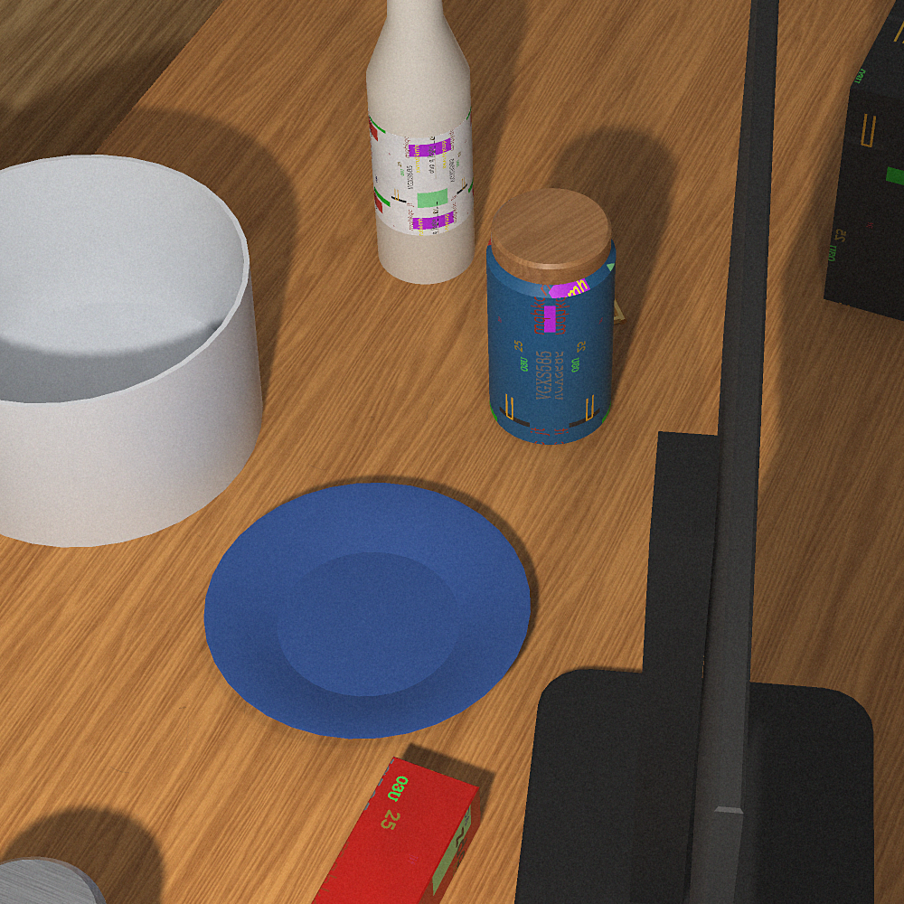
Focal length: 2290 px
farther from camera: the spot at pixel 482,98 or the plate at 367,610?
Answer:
It's the spot at pixel 482,98.
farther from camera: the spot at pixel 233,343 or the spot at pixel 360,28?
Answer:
It's the spot at pixel 360,28.
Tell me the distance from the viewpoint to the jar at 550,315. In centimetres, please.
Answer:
I'd estimate 122 centimeters.
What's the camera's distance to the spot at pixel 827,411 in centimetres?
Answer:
That's 132 centimeters.
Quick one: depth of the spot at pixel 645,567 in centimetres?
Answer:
Around 124 centimeters.
